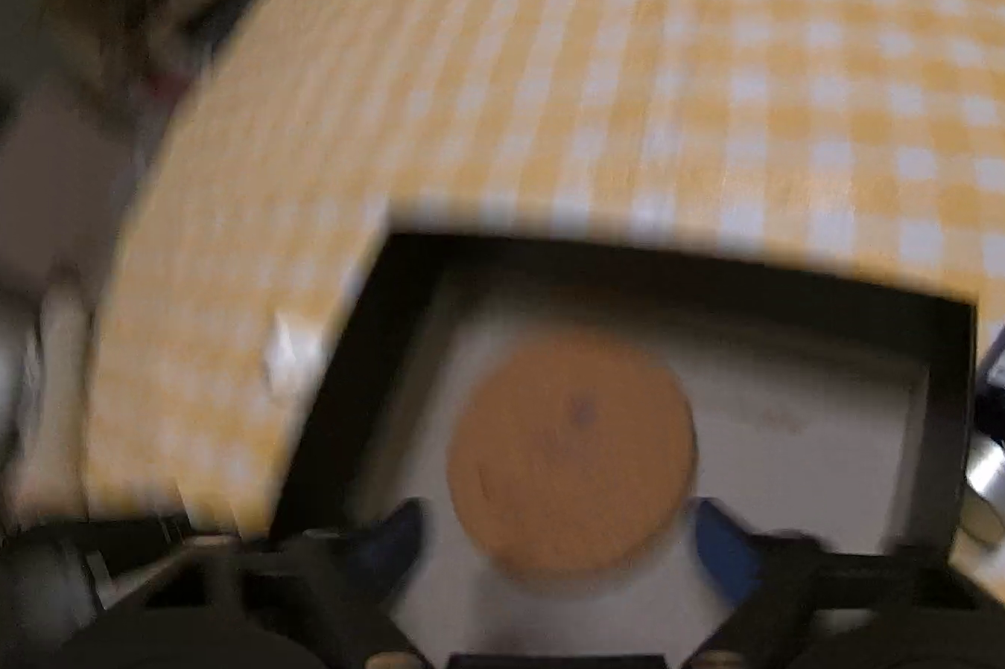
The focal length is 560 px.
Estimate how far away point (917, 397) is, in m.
0.169
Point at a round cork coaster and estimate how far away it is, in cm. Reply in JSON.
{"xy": [572, 446], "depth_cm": 20.6}
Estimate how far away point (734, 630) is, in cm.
6.2
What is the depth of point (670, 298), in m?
0.195
